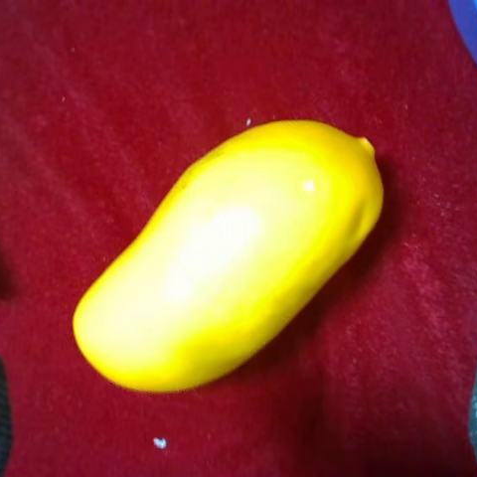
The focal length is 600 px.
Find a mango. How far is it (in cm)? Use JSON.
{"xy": [267, 214], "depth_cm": 18.1}
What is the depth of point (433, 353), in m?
0.23
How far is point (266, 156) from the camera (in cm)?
18.5
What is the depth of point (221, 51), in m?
0.23
